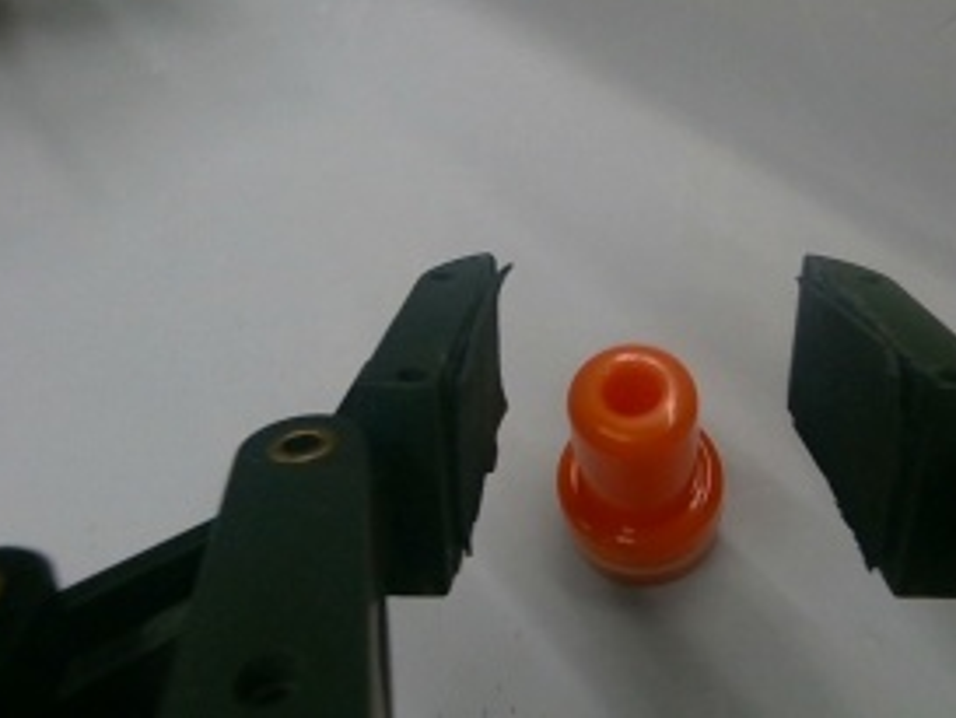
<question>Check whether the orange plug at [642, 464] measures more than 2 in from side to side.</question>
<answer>No.</answer>
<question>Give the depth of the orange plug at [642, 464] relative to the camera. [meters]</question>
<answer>It's roughly 0.10 m from the lens.</answer>
